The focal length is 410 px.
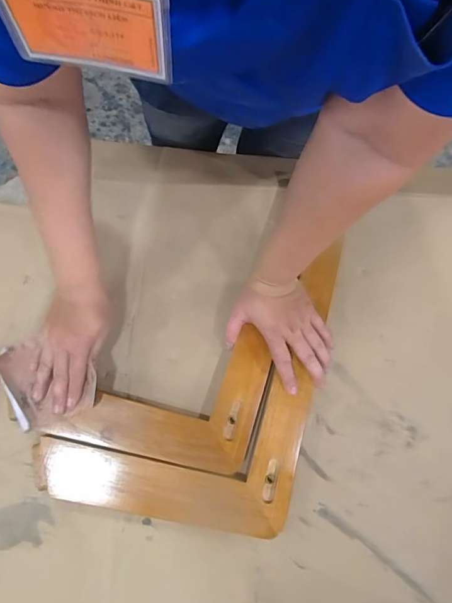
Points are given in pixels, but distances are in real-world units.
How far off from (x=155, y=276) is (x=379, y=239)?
336 millimetres

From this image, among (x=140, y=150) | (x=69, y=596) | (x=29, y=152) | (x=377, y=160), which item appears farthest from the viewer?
(x=140, y=150)

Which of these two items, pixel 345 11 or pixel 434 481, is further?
pixel 434 481

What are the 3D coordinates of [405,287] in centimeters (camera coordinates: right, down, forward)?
(25.7, -2.1, 61.1)

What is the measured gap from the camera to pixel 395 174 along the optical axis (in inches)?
12.92

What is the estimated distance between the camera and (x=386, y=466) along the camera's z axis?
542 mm

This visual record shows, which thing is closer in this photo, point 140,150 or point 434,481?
point 434,481

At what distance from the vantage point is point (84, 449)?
50.7cm

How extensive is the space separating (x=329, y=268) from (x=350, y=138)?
0.27 metres

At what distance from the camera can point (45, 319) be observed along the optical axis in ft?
1.66

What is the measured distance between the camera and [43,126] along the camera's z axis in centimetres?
38.7

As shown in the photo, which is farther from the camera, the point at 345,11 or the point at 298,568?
the point at 298,568

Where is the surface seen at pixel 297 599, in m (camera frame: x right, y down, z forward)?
(0.081, 0.344, 0.508)

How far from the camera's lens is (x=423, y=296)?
60.9 centimetres

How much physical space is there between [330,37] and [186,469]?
1.519 feet

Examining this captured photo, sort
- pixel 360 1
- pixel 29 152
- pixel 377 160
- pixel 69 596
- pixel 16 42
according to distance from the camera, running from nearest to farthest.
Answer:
1. pixel 360 1
2. pixel 16 42
3. pixel 377 160
4. pixel 29 152
5. pixel 69 596

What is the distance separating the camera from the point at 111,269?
58.6 cm

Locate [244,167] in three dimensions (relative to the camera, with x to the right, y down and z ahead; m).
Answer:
(0.031, -0.228, 0.688)

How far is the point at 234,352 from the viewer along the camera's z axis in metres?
0.54

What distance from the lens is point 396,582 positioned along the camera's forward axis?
52.4 centimetres

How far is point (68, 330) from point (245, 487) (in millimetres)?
281

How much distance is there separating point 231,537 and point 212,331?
0.813 ft

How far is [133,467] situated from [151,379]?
0.11 meters
